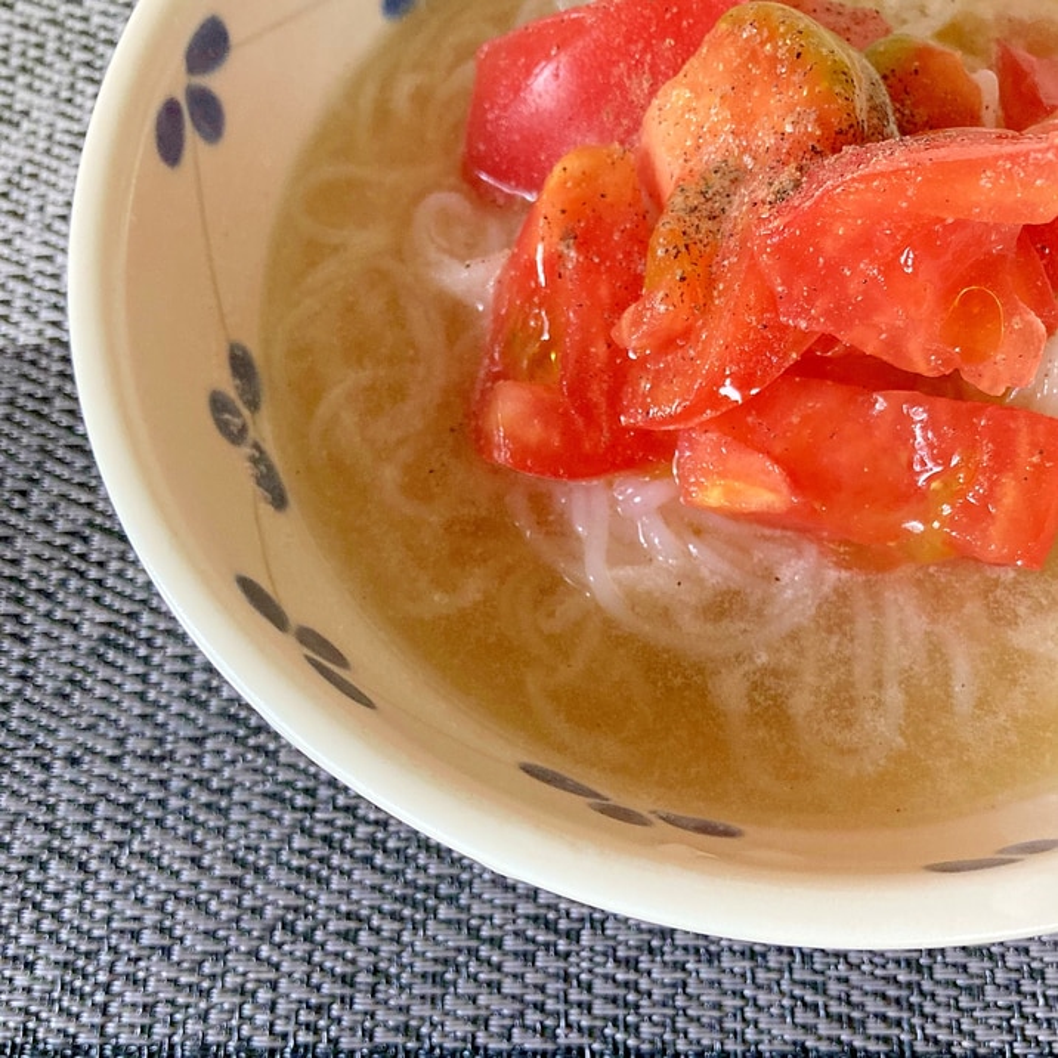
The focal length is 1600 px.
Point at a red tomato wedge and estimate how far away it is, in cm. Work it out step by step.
Position in the image: (568, 327)
Edges: (547, 475), (594, 147)
Span in pixels = sqrt((594 - 547)**2 + (475 - 147)**2) = 331 px
Actual span ~ 4.5 cm
Distance = focal length * actual span / span in pixels = 1600 * 4.5 / 331 = 21.8 cm
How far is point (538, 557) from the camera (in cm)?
22.4
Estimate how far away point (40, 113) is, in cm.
27.5
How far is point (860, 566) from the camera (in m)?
0.22
